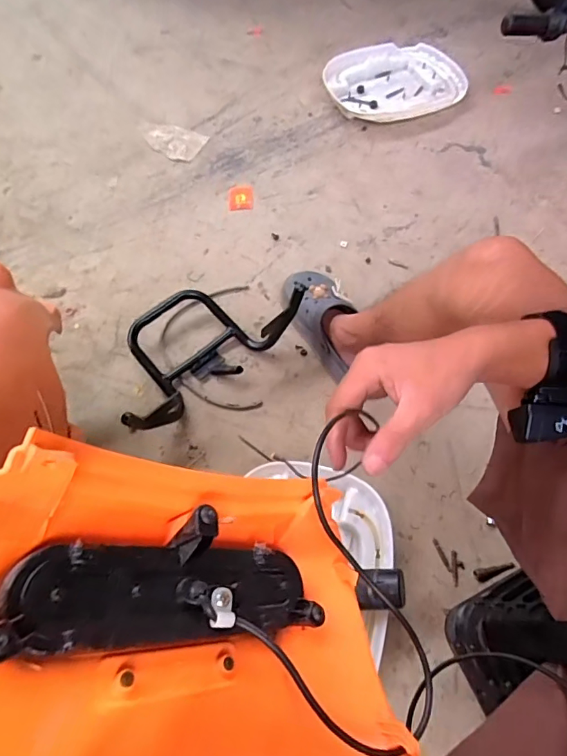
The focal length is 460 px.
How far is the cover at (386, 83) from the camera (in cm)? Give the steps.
Edge pixels: (328, 94), (462, 69)
Physical size ~ 35.3 cm
Apparent size = sqrt((462 - 328)**2 + (94 - 69)**2) = 136 px
Depth = focal length * physical size / apparent size = 460 * 35.3 / 136 = 119.4 cm
